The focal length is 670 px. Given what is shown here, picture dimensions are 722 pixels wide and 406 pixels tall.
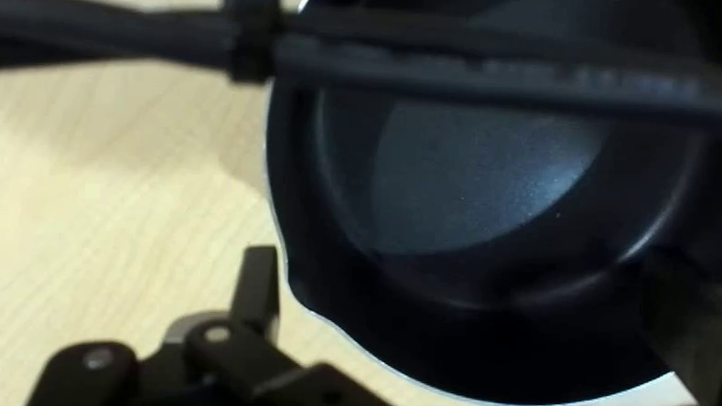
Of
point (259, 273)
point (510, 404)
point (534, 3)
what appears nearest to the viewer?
point (259, 273)

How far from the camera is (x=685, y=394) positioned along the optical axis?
376 mm

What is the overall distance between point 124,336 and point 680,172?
1.017 feet

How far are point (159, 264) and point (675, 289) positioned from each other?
288 mm

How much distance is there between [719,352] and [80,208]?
0.326 m

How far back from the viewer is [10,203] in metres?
0.368

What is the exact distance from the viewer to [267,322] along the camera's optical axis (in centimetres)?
13.1

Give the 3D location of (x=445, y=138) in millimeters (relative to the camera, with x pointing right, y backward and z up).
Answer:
(43, -345, 33)

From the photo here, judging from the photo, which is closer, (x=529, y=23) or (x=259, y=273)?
(x=259, y=273)

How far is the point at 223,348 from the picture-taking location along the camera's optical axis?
0.364 ft

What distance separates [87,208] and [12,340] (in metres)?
0.097

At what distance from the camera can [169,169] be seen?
35.8cm

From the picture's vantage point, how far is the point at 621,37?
1.087 ft

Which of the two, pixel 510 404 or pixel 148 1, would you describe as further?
pixel 148 1

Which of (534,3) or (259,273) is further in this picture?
(534,3)

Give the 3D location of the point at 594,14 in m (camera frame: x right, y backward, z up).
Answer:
(0.113, -0.330, 0.092)

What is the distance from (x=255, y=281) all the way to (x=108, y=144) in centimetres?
25.3

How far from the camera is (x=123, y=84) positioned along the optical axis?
1.145ft

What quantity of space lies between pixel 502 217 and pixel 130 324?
0.217 m

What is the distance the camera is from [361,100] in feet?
1.102

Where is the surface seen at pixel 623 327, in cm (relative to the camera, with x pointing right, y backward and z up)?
(11.9, -31.0, -5.7)

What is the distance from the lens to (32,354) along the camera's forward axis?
38.8 centimetres

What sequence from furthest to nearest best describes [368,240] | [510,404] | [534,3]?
[368,240]
[534,3]
[510,404]
